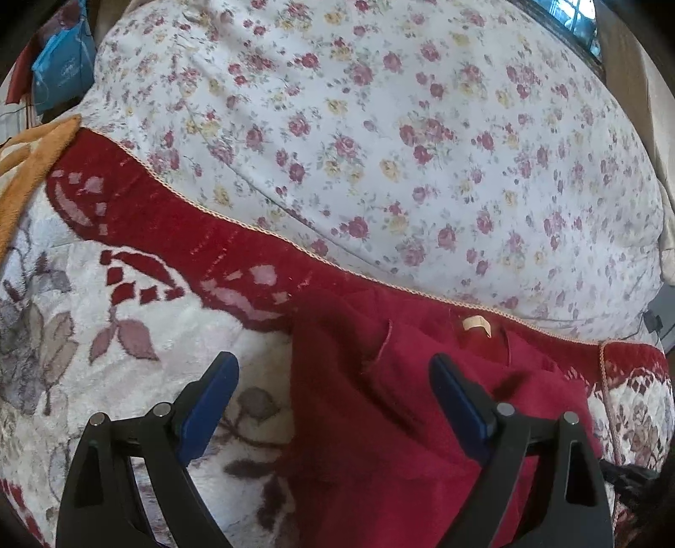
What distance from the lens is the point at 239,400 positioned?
15.5 centimetres

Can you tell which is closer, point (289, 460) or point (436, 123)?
point (289, 460)

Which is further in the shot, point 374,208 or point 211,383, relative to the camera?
point 374,208

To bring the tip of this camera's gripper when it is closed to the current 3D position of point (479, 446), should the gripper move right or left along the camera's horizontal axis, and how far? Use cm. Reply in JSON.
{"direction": "right", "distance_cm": 4.6}

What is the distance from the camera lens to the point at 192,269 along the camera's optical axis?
23.7cm

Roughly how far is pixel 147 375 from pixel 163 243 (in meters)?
0.16

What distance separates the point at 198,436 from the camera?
0.07 meters

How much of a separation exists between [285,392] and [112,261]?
0.753 feet

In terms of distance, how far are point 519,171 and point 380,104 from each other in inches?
8.22

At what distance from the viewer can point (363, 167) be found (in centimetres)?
27.3

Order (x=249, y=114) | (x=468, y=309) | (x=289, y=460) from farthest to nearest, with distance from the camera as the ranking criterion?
(x=468, y=309), (x=249, y=114), (x=289, y=460)

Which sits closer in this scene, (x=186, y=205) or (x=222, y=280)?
(x=222, y=280)

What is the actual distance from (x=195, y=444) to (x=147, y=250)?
247 millimetres

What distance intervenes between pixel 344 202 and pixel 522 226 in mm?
251

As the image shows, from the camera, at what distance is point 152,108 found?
0.792ft

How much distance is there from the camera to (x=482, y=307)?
1.075 ft

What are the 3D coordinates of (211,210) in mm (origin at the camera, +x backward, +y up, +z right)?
(-297, 93, -158)

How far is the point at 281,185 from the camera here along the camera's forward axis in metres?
0.28

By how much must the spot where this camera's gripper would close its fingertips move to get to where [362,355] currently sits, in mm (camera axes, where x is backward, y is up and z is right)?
(-40, -15, 19)

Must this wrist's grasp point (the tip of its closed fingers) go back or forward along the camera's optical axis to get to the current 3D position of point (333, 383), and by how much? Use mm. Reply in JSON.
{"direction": "forward", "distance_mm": 25}

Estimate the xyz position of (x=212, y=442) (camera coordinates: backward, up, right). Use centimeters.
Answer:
(-12.9, -10.2, -7.7)

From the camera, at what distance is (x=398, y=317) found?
9.34 inches

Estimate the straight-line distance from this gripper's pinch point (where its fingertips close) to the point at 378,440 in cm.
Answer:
6.4

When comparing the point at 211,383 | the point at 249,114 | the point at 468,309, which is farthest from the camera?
the point at 468,309

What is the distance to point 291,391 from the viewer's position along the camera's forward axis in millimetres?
154

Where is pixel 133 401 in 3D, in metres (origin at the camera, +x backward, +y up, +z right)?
(-0.128, -0.084, -0.143)

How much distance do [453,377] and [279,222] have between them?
26.4 cm
